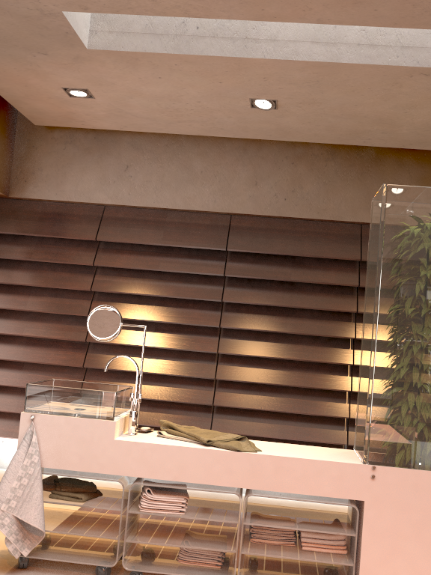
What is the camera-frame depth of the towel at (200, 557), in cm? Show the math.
Edges: (177, 555), (224, 560)
Actual size across the line of sight ≈ 21.8 cm
Apparent size = sqrt((224 - 177)^2 + (560 - 555)^2) = 47 px
Focal length ≈ 660 px
Distance from the camera = focal length * actual size / apparent size = 660 * 21.8 / 47 = 306.1 cm
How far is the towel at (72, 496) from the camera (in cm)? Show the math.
Edges: (48, 496), (101, 495)
Actual size across the line of sight ≈ 24.0 cm
Apparent size = sqrt((101 - 48)^2 + (496 - 495)^2) = 53 px
Distance from the camera = focal length * actual size / apparent size = 660 * 24.0 / 53 = 298.9 cm
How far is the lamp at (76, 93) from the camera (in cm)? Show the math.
Edges: (63, 88), (93, 97)
Actual size across the line of sight ≈ 19.8 cm
Apparent size = sqrt((93 - 63)^2 + (97 - 88)^2) = 31 px
Distance from the camera = focal length * actual size / apparent size = 660 * 19.8 / 31 = 421.5 cm
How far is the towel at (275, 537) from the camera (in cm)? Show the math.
Edges: (249, 534), (296, 538)
Actual size across the line of sight ≈ 21.2 cm
Apparent size = sqrt((296 - 249)^2 + (538 - 534)^2) = 47 px
Distance from the camera = focal length * actual size / apparent size = 660 * 21.2 / 47 = 297.7 cm
